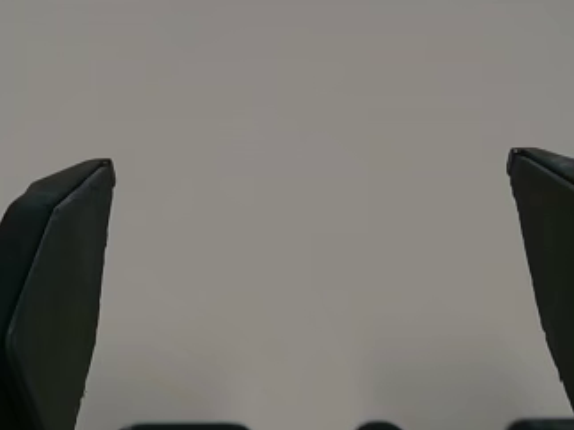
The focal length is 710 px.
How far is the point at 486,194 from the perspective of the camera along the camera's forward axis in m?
0.246

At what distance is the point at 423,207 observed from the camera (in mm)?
242

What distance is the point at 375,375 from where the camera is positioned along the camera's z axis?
190 millimetres

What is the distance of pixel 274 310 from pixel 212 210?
49mm

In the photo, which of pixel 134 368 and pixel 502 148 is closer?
pixel 134 368

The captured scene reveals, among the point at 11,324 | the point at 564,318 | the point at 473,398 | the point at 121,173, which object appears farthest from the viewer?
the point at 121,173

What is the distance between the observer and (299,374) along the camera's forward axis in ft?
0.626

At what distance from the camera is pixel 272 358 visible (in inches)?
7.66

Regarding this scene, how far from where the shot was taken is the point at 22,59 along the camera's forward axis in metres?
0.325

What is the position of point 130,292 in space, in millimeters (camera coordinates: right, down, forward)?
(-47, 23, 212)

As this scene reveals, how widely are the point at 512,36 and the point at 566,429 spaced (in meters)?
0.302

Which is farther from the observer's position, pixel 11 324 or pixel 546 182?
pixel 546 182

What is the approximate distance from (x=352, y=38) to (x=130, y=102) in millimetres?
114

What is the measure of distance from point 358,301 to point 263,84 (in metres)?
0.130

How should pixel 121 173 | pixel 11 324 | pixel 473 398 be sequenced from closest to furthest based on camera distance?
1. pixel 11 324
2. pixel 473 398
3. pixel 121 173

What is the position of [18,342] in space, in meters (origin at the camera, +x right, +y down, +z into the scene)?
(-0.032, 0.015, 0.084)

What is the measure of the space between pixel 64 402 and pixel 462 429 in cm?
11.2

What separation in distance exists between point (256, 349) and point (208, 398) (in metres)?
0.020

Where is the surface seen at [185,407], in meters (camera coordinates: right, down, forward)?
(-0.026, 0.049, 0.183)

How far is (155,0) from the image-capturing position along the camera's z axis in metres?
0.375

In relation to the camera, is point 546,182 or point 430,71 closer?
point 546,182

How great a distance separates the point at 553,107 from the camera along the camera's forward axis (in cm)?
28.8

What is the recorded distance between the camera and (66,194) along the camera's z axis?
10.8cm
